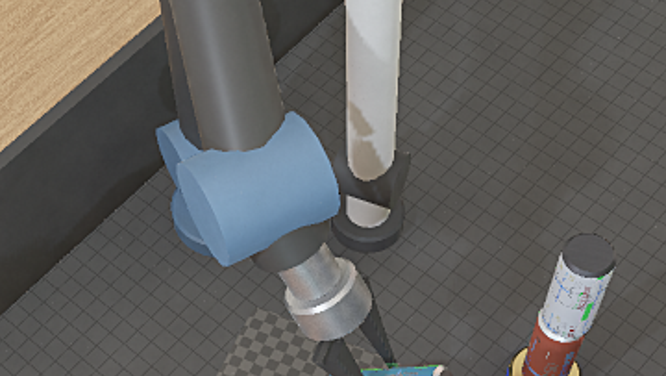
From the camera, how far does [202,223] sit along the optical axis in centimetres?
111.8

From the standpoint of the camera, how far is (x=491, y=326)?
60.53 inches

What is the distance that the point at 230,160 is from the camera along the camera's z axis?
1074 millimetres

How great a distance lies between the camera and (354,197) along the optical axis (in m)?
1.525
